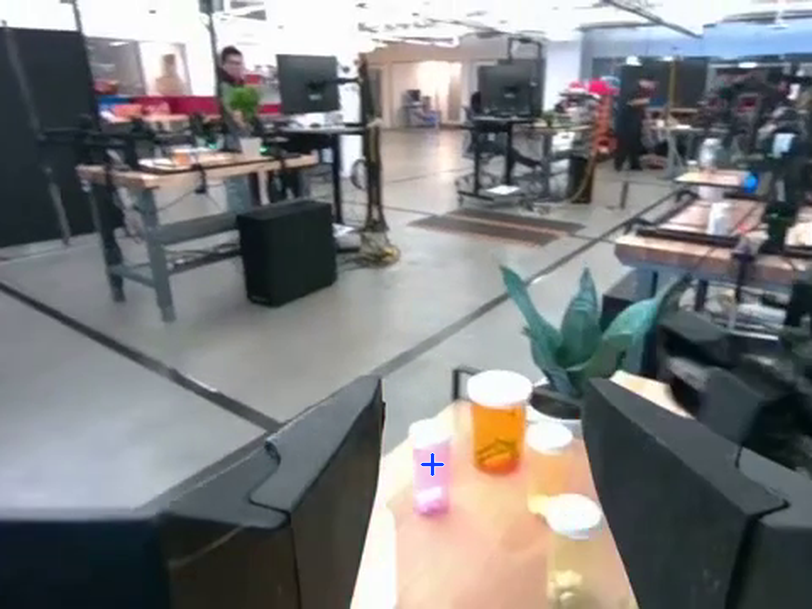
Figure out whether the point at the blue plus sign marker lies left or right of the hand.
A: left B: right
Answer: A
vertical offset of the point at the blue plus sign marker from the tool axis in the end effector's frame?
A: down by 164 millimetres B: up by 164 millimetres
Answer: A
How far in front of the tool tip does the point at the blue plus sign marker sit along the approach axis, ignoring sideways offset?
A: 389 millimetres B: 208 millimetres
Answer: B
